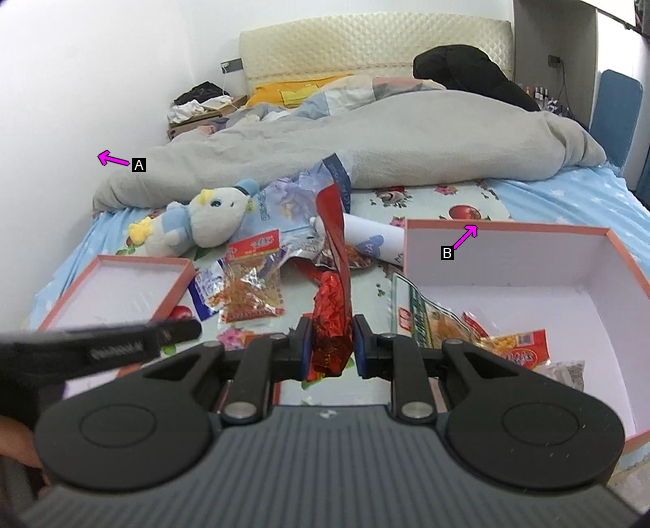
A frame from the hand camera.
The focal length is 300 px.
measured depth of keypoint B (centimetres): 36.6
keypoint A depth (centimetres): 114.2
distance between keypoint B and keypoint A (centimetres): 162.1
